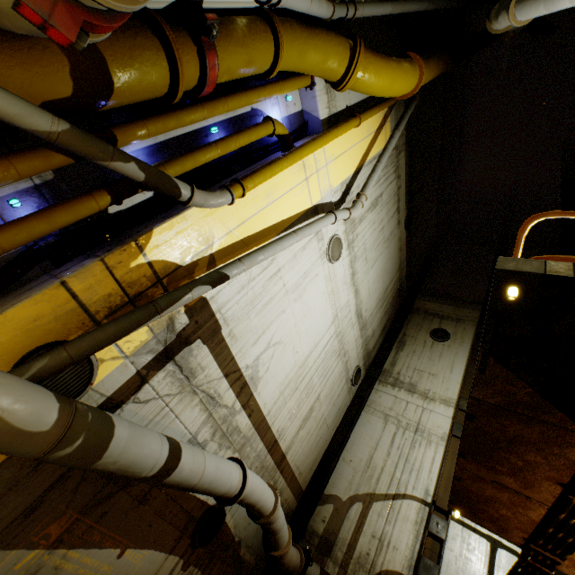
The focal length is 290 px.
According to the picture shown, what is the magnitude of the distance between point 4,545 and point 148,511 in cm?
185

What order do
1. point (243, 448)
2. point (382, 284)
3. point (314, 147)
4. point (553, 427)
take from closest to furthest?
1. point (553, 427)
2. point (314, 147)
3. point (243, 448)
4. point (382, 284)

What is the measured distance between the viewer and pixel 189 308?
15.0 feet

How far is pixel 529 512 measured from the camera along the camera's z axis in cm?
449

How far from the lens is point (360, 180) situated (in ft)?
28.6

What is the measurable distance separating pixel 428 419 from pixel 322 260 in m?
7.32

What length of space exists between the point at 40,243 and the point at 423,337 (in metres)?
13.8

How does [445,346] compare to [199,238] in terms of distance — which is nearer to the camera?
[199,238]

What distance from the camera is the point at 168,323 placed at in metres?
4.32

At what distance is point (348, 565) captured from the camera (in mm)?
7773

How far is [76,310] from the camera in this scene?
3342mm

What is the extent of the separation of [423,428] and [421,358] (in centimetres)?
313

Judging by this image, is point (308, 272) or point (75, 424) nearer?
point (75, 424)

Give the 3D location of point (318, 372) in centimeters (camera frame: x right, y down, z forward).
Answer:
(93, 255, 862)

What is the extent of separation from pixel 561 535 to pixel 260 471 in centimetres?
555

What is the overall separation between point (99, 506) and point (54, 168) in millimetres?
4363

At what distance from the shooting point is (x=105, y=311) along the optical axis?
3592 millimetres

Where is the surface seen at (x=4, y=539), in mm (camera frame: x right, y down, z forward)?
(-3110, 2773, 3164)

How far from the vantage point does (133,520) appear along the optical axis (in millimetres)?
4414

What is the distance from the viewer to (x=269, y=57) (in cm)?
477

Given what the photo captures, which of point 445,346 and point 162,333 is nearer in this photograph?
point 162,333

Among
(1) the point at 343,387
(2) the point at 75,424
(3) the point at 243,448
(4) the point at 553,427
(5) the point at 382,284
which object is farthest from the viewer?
(5) the point at 382,284

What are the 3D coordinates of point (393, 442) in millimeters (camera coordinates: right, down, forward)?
(3686, 5365, 9953)
